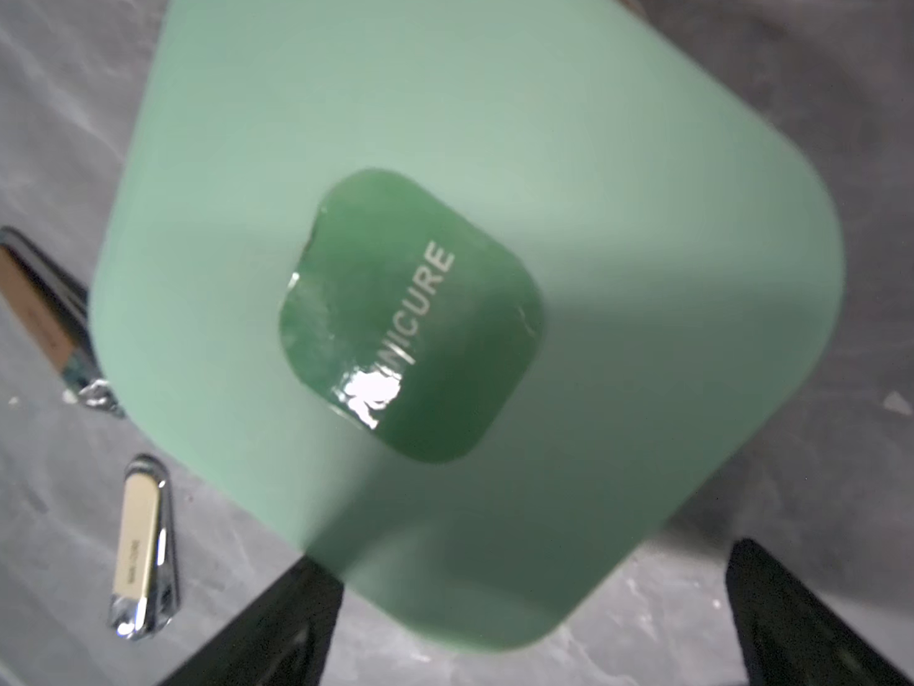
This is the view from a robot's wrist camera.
Must the end effector translate rightward to align with the cream-handled clipper at (142, 611)?
No
left/right distance from the fingertips to the mint green case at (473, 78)
About 0.5cm to the left.
What's the along-axis gap between the gripper tips and the cream-handled clipper at (142, 611)?
About 1.5cm.
I want to know how far the mint green case is from the camera.
Depth: 5.2cm.
Determine, in the wrist camera frame, whether the TCP must shift up or down to point straight at the mint green case.
Up, in the image.
